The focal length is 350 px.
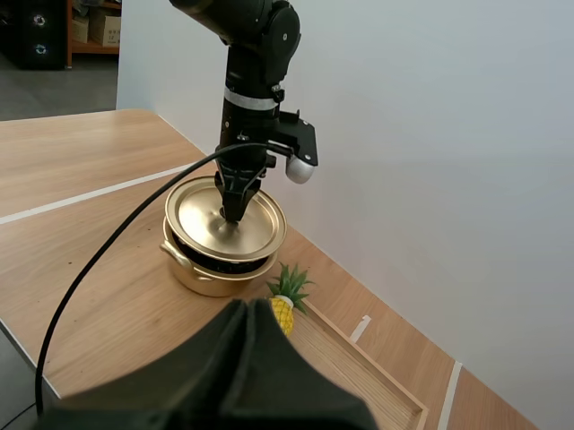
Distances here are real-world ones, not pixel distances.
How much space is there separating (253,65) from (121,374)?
35.0cm

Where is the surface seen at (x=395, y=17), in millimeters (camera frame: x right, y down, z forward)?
(143, -272, 464)

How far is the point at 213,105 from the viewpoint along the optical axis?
0.697 metres

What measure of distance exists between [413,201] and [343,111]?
6.99 inches

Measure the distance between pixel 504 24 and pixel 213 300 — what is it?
50.6 cm

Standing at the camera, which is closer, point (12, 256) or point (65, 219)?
point (12, 256)

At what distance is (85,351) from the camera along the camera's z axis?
14.83 inches

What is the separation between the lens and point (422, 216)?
0.536 metres

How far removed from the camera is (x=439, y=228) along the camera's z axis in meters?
0.529

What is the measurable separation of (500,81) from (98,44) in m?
2.418

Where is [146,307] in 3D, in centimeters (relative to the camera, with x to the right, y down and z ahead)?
(-18.2, 11.5, 44.3)

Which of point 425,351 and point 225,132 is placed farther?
point 425,351

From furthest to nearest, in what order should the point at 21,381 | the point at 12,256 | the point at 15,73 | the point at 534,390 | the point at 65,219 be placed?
the point at 15,73, the point at 534,390, the point at 65,219, the point at 12,256, the point at 21,381

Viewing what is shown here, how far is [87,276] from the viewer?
0.442m

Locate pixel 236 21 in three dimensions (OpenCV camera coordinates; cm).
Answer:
(-4.4, -16.6, 29.1)

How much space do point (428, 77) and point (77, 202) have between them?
1.771 feet

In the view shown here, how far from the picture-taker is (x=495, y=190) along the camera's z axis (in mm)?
468

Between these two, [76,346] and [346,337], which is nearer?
[76,346]

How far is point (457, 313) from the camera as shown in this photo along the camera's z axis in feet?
1.827

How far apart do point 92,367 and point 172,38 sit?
0.617 m

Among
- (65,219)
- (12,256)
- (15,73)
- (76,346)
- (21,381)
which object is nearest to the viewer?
(21,381)

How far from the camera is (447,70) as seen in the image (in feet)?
1.482

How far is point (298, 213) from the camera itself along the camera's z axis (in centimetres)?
67.2
